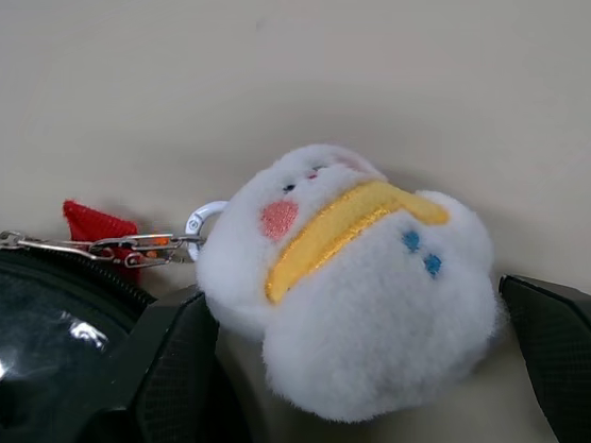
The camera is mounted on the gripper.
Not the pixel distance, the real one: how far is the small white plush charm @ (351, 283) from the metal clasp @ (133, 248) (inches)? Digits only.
2.7
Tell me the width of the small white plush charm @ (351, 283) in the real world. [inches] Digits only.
2.2
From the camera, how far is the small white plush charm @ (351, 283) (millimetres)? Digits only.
78
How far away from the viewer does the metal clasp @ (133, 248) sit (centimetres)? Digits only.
11.6
